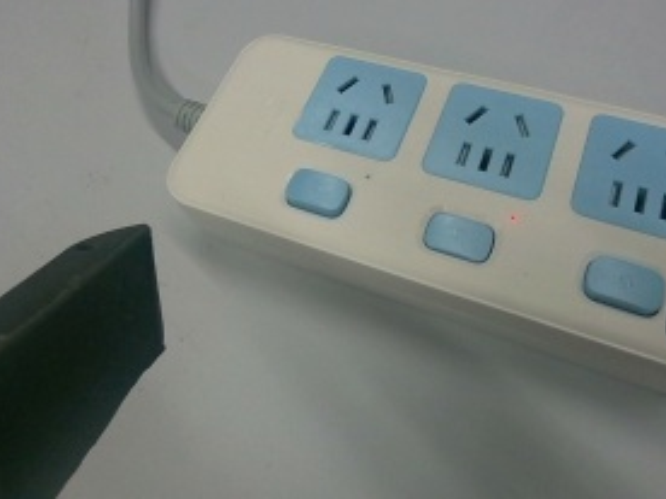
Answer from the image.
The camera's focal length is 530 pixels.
Operator: If the blue button at x=457, y=237 had to go to where the power strip at x=493, y=198 is, what would the move be in the camera's left/right, up/down and forward/back directions? I need it in inches.
Robot: Right: 0.4 inches, up: 0.4 inches, forward: 0.2 inches.
Operator: The blue button at x=457, y=237 narrower than 0.9 inches?
Robot: Yes.
